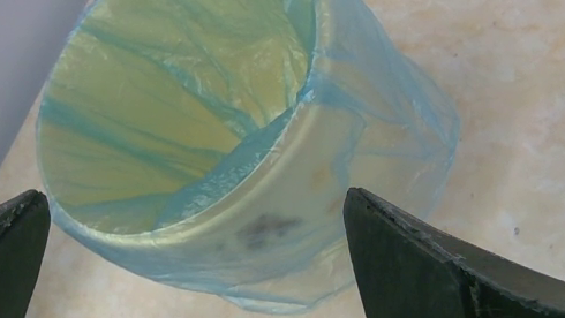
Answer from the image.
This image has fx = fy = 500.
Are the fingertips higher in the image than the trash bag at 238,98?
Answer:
no
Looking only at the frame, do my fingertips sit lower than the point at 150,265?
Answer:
no
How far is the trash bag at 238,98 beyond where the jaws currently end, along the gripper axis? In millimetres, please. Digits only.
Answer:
254
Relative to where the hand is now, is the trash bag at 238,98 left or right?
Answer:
right
